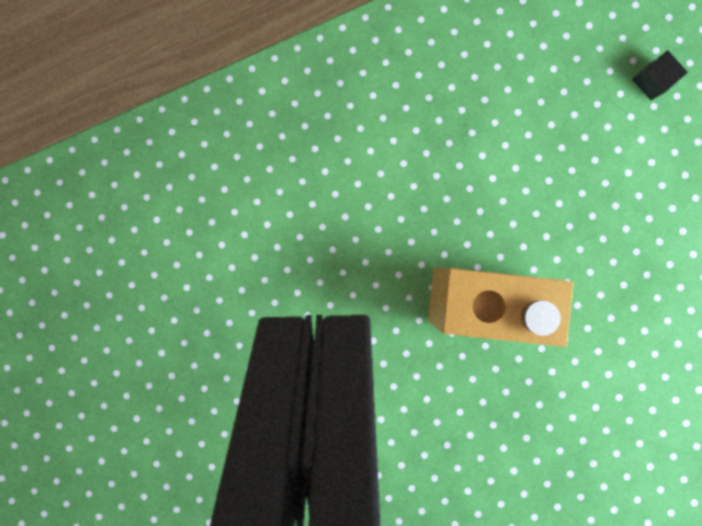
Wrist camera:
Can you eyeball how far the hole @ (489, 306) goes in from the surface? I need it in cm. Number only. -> 1.1
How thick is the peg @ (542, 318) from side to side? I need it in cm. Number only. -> 1.9
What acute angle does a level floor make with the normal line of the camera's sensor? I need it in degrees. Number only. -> 89
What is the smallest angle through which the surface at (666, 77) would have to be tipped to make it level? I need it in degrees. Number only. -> 0
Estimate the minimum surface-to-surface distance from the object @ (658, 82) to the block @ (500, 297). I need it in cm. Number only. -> 15.1
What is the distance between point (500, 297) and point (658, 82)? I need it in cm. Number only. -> 19.1
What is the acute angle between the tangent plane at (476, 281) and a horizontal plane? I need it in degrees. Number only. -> 0
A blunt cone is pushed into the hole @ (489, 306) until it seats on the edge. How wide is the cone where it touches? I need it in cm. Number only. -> 1.9
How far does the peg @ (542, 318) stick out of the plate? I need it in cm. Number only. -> 1.0
